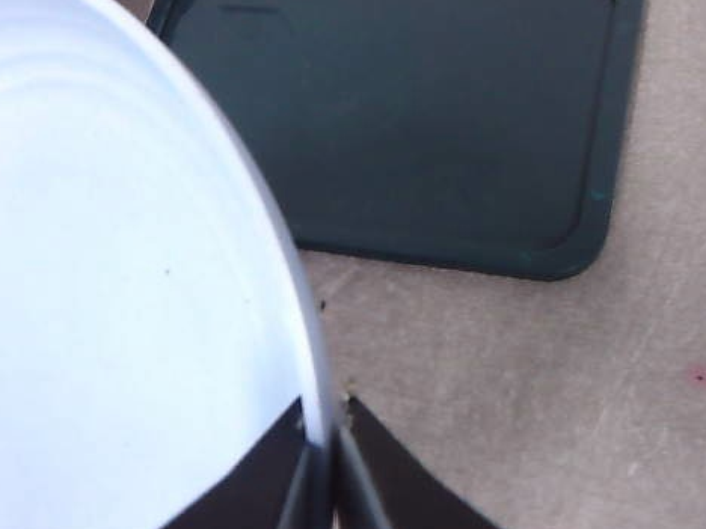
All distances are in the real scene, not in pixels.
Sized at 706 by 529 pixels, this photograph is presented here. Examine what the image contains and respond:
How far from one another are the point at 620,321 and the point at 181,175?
20.8 centimetres

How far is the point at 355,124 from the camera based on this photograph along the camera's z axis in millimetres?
348

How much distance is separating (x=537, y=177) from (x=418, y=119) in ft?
0.216

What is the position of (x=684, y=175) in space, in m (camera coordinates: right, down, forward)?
(0.142, -0.038, 0.301)

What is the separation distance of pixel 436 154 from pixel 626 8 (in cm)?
11.0

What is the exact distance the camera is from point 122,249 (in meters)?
0.160

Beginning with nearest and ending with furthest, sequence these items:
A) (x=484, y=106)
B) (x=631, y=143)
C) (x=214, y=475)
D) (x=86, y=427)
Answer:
(x=214, y=475) < (x=86, y=427) < (x=631, y=143) < (x=484, y=106)

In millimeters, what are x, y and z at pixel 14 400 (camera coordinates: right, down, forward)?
(-94, 38, 186)

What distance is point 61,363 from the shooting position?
0.576ft

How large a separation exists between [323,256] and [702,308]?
6.43 inches

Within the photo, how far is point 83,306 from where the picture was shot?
6.66 inches

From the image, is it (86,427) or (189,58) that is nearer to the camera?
(86,427)

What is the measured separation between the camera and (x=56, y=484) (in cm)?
18.1

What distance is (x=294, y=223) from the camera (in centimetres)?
33.4

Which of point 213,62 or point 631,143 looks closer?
point 631,143

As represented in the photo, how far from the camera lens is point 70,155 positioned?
162mm

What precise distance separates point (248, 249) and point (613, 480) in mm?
194

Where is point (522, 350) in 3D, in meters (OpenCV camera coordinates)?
(0.072, 0.037, 0.291)

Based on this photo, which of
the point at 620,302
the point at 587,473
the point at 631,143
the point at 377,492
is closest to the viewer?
the point at 377,492

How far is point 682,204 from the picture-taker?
29.7 cm

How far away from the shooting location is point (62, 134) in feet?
0.529

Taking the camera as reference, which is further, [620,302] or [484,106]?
[484,106]

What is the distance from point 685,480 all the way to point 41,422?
226mm
